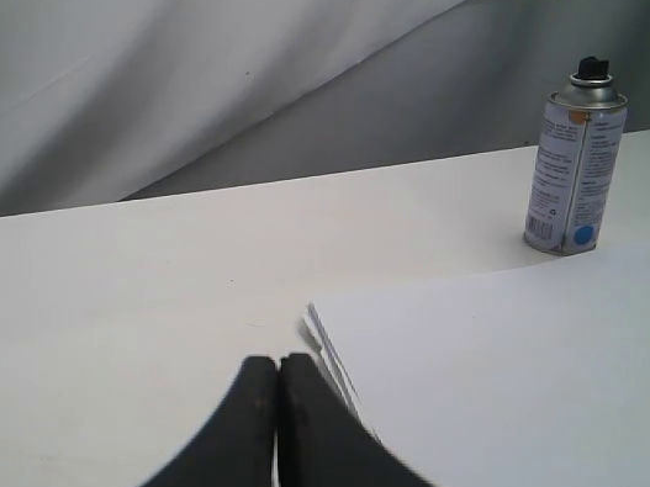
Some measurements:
> How big is the can along its longest side? (in meters) Format: JSON
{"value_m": 0.164}
> What's the range from the camera to the can? (in meters) Format: JSON
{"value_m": 0.496}
> camera to the paper distance pls
(in meters) Format: JSON
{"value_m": 0.402}
